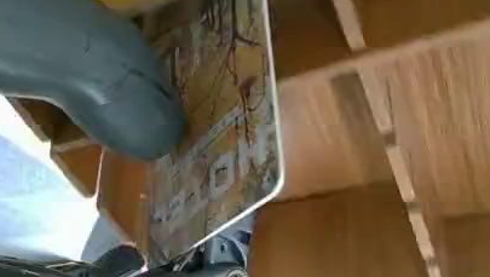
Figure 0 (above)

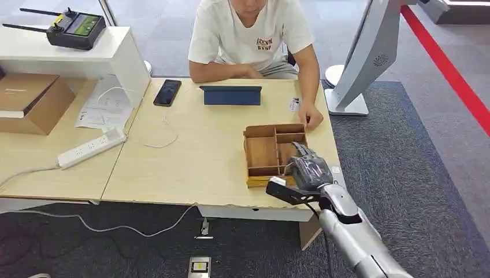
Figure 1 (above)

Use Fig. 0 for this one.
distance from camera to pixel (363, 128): 22.4 centimetres
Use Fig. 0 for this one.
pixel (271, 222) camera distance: 25.7 centimetres
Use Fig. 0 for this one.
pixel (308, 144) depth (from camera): 23.3 centimetres
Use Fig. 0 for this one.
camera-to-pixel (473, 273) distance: 23.7 centimetres
